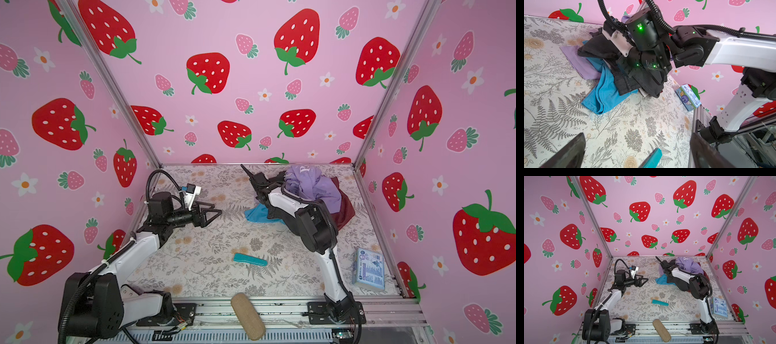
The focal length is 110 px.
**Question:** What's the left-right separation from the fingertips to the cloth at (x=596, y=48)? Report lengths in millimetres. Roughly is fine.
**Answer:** It's 139 millimetres left.

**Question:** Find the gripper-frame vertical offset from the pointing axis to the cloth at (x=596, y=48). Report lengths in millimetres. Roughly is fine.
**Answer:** Roughly 7 millimetres up.

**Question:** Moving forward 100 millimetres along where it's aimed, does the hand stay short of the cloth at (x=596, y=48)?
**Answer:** Yep.

